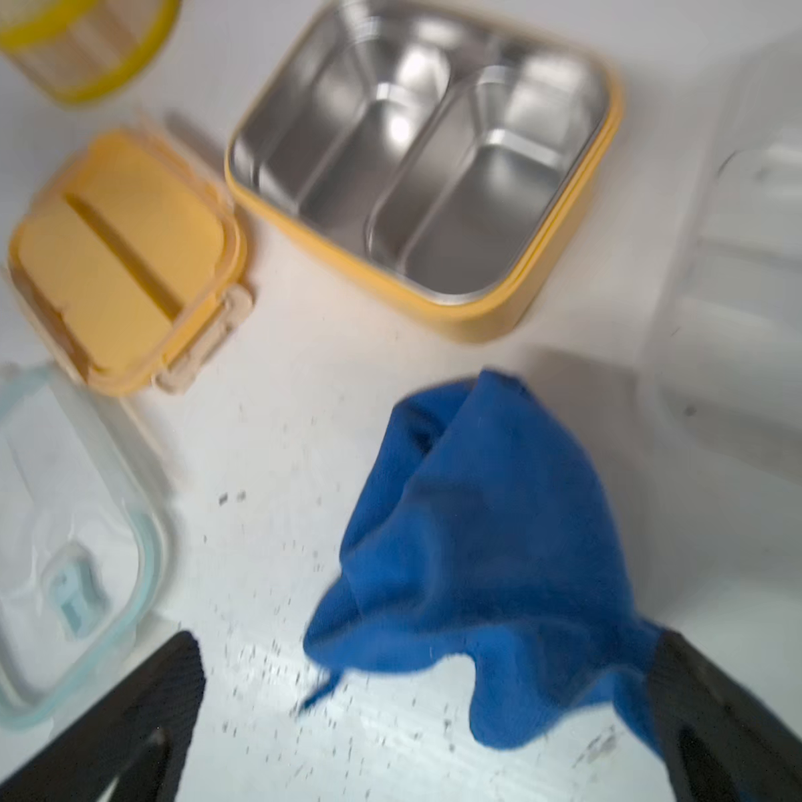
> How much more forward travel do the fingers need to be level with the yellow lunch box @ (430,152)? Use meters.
It's 0.255 m.
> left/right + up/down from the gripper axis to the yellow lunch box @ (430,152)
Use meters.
Shift 0.003 m right and 0.090 m up.
